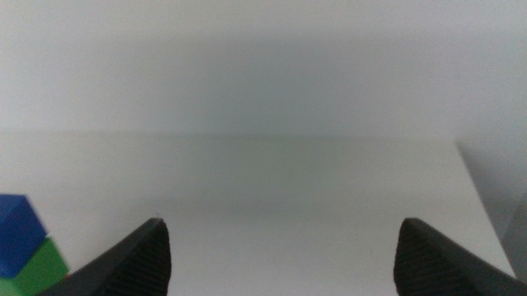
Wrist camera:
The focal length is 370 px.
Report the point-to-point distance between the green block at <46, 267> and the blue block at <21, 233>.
approximately 4.7cm

